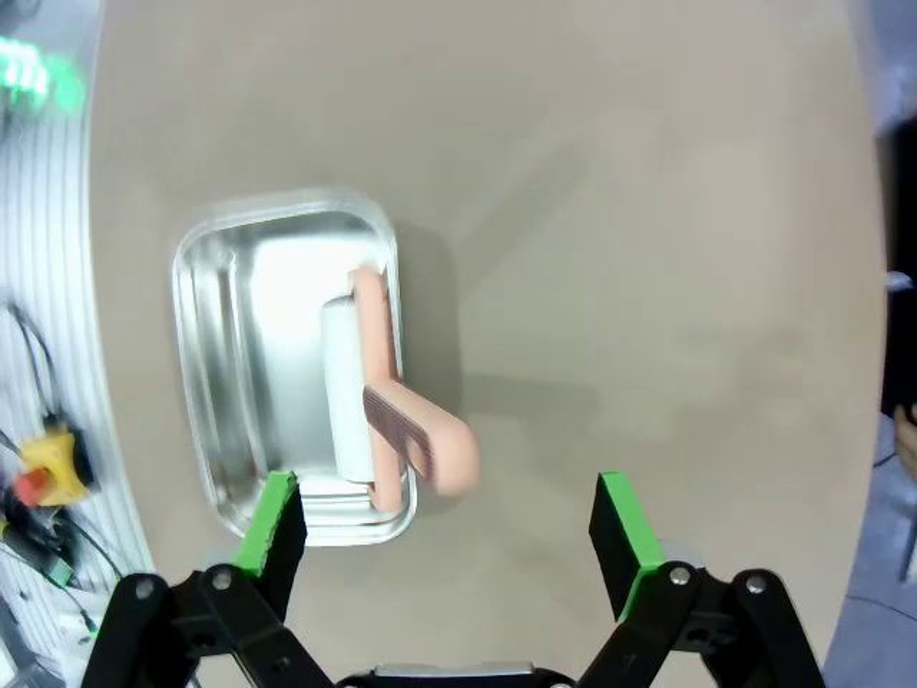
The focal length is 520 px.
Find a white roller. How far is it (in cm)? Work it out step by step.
Position in the image: (341, 359)
Edges: (336, 299), (355, 480)
Size in the image = sqrt((355 - 336)^2 + (480 - 299)^2) = 182 px
True size ≈ 10.2 cm
Distance = focal length * true size / size in the image = 520 * 10.2 / 182 = 29.1 cm
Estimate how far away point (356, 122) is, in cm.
29.6
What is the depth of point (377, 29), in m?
0.28
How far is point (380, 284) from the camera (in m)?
0.26
